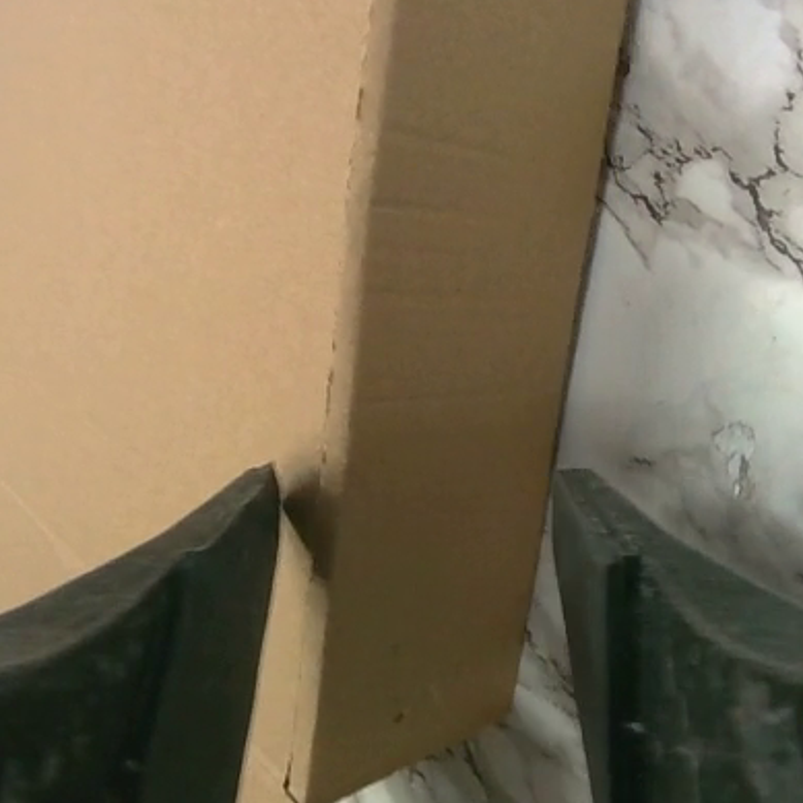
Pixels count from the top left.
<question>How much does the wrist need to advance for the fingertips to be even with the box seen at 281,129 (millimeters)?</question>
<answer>52 millimeters</answer>
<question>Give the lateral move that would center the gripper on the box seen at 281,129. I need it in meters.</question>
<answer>left 0.025 meters</answer>
